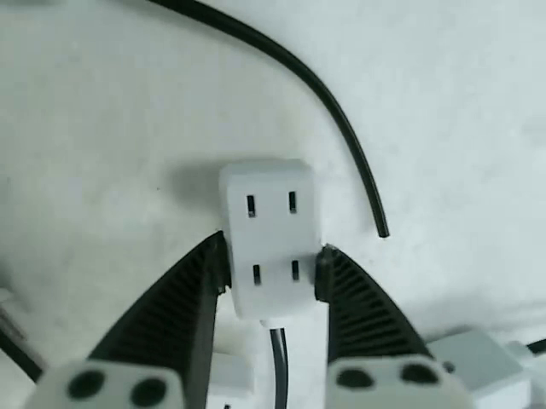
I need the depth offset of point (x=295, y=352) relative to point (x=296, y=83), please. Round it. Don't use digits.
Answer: three centimetres
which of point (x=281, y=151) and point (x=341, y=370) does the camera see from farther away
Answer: point (x=281, y=151)
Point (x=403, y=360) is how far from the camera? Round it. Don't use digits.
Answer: eight centimetres
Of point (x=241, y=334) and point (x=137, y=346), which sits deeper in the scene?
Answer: point (x=241, y=334)
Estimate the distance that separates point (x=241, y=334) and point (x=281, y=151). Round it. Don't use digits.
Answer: eight centimetres
